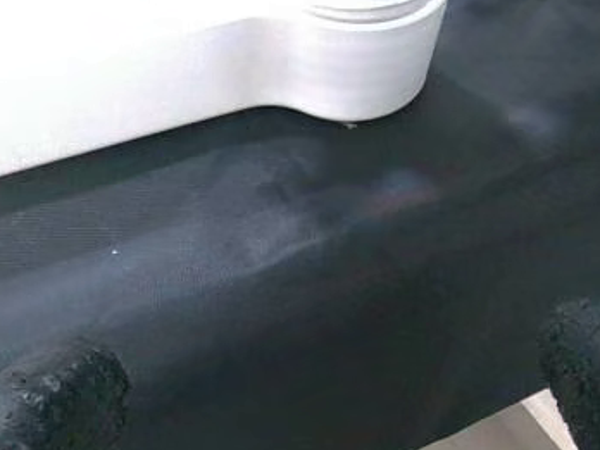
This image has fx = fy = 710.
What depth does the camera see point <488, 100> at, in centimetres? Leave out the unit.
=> 27
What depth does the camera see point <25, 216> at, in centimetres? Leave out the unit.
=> 23
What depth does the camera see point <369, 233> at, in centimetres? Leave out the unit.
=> 24
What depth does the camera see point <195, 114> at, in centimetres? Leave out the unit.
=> 25
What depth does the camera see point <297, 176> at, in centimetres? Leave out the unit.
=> 25
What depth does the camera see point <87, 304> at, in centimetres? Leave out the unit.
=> 21
